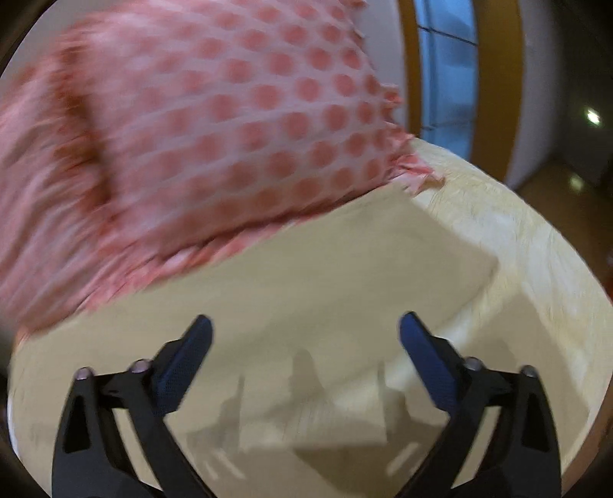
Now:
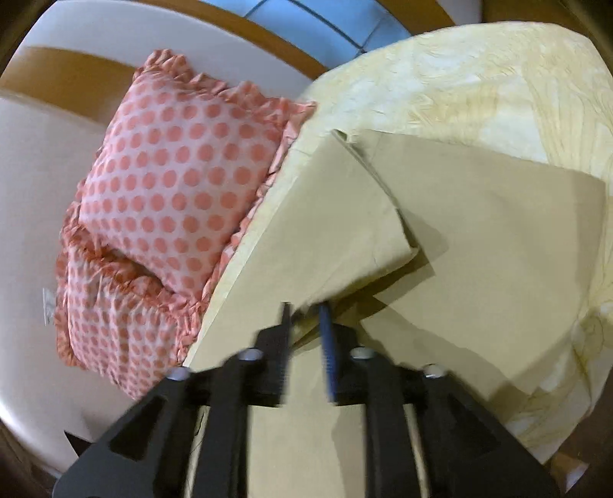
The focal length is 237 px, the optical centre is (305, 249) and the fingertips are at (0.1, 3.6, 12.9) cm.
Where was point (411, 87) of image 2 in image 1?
[545, 276]
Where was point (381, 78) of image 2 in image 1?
[522, 235]
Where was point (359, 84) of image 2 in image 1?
[501, 216]
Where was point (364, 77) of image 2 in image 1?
[505, 213]
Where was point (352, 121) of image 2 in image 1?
[504, 259]
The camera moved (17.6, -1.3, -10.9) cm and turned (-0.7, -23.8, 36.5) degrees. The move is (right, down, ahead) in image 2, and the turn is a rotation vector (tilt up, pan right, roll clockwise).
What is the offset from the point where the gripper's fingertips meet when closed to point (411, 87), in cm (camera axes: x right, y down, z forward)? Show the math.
Same point in image 1: (545, 276)
Lens distortion: too large to triangulate
Estimated depth ≈ 14.7 cm
Right of the camera ≈ 8.7 cm
Down from the camera ≈ -13.5 cm
From the fingertips = (right, down, depth) - fingertips = (8.7, -13.5, 14.7) - (0.1, 3.6, 12.9) = (8.6, -17.1, 1.8) cm
Between the fingers? no
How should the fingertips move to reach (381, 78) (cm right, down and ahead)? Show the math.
Same point in image 1: (522, 235)
Lens distortion: too large to triangulate
Estimated depth ≈ 18.9 cm
Right of the camera ≈ 7.9 cm
Down from the camera ≈ -17.8 cm
From the fingertips = (right, down, depth) - fingertips = (7.9, -17.8, 18.9) - (0.1, 3.6, 12.9) = (7.8, -21.4, 6.0) cm
Between the fingers? no
